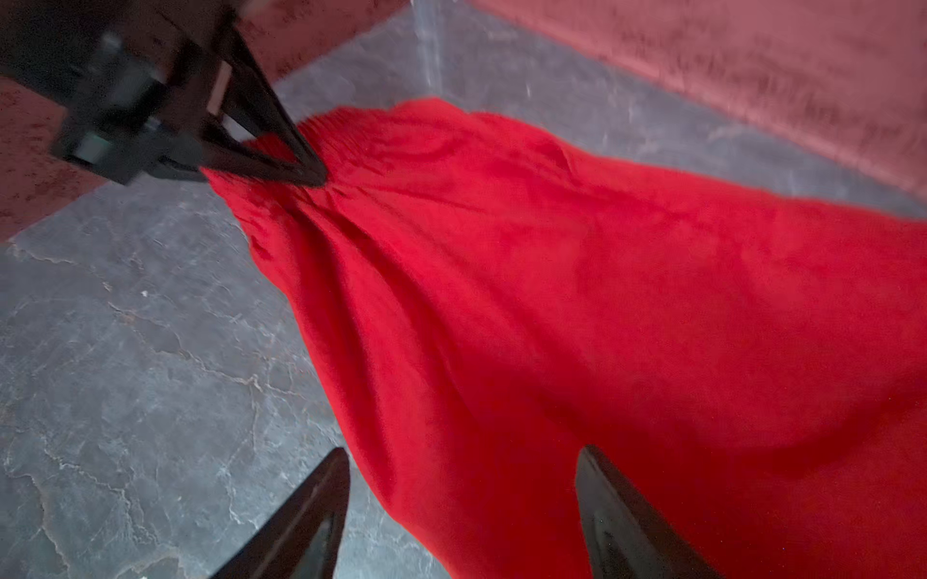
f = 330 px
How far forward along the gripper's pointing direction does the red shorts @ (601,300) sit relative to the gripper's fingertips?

approx. 128 mm

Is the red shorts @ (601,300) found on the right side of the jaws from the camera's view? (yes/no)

yes

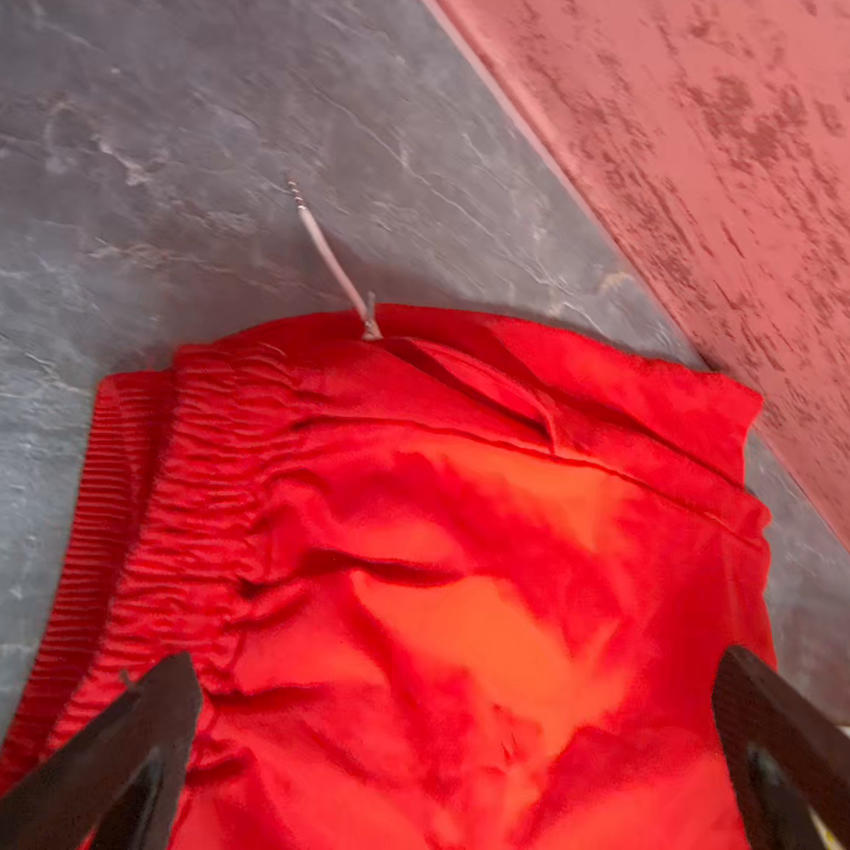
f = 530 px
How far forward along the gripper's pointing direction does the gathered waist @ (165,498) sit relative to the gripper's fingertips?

approx. 74 mm

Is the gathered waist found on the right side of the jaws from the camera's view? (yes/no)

no

